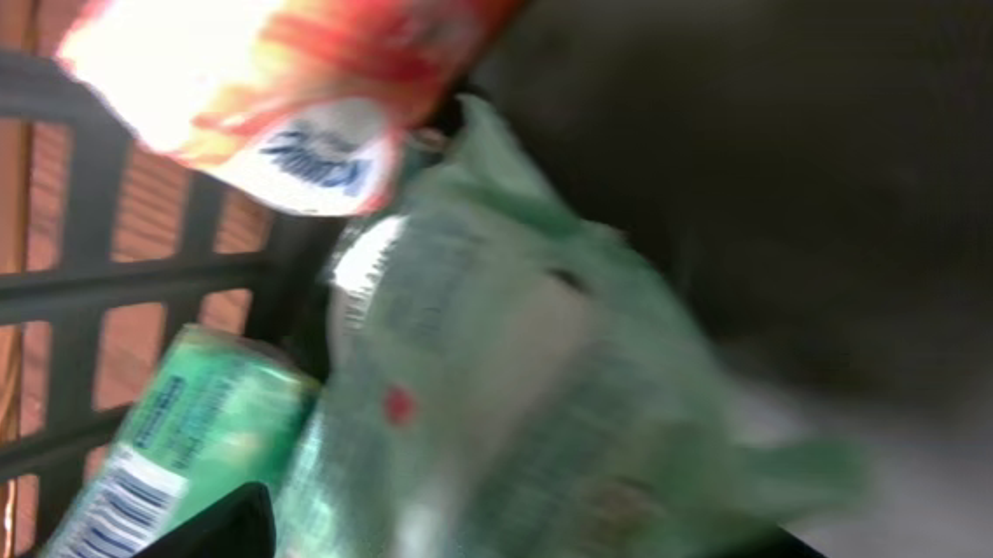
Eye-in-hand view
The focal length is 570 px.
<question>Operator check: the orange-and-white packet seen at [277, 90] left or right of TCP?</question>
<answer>left</answer>
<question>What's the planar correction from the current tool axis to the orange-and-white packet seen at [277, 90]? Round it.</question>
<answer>3 cm left, 6 cm up</answer>
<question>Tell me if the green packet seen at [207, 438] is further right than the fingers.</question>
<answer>no</answer>
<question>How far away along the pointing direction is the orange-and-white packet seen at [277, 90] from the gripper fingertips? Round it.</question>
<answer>3 cm</answer>
